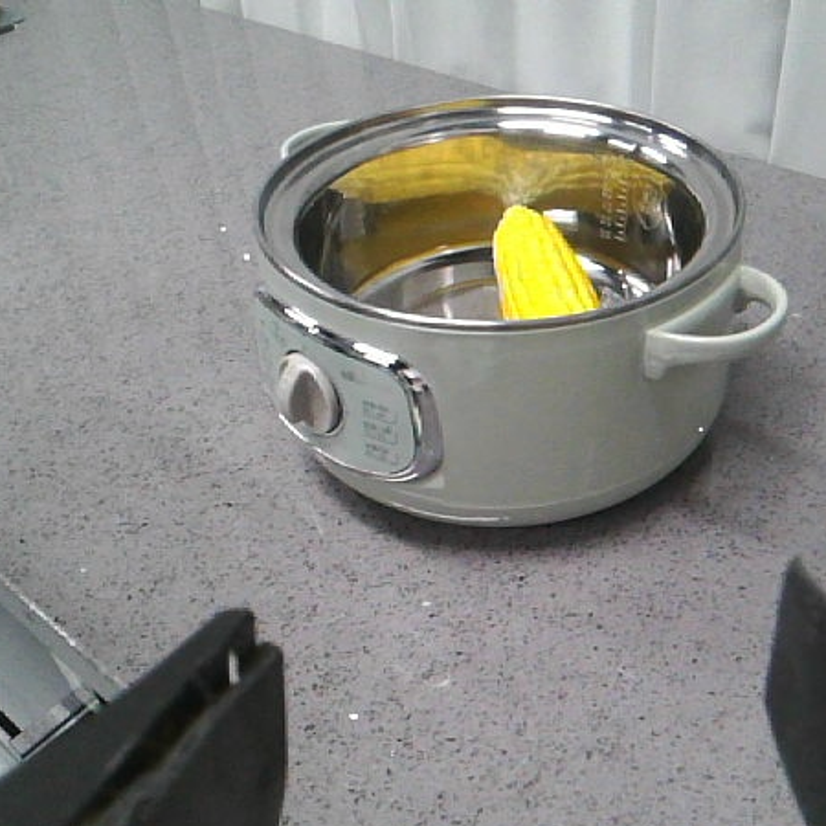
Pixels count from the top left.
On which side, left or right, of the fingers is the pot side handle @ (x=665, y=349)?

To center on the pot side handle @ (x=665, y=349), the arm must translate right.

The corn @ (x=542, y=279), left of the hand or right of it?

Horizontally, the corn @ (x=542, y=279) is offset from the gripper to the right.

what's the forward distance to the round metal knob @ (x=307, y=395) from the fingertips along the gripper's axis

To be level with the round metal knob @ (x=307, y=395), the gripper must still advance 11.1 inches.

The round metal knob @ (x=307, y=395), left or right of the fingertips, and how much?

The lateral shift required before the jaws line up with the round metal knob @ (x=307, y=395) is 3.6 inches left.

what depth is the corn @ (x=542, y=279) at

The distance from the camera to the corn @ (x=542, y=279) is 17.9 inches.

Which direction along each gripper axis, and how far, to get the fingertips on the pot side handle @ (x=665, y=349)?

Measured from the fingertips in gripper coordinates, the pot side handle @ (x=665, y=349) lies 2.5 inches right, 1.3 inches down and 10.4 inches forward.

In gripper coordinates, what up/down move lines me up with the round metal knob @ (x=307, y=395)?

In the gripper frame, the vertical correction needed to align with the round metal knob @ (x=307, y=395) is 2.4 inches down.

